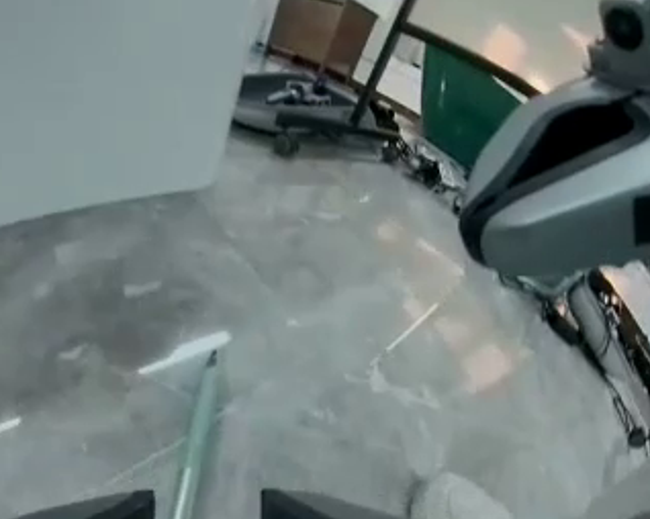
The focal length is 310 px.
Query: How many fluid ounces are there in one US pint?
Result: 16 fluid ounces
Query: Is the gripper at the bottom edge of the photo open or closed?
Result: The gripper is open.
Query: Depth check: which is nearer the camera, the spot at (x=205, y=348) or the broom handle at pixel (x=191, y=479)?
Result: The broom handle at pixel (x=191, y=479).
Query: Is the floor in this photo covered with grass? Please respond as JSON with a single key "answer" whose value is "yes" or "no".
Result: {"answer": "no"}
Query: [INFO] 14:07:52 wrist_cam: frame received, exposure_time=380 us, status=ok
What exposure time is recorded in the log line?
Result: 380 us
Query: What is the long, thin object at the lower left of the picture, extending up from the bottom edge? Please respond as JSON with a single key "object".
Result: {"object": "pale green stick or pole"}
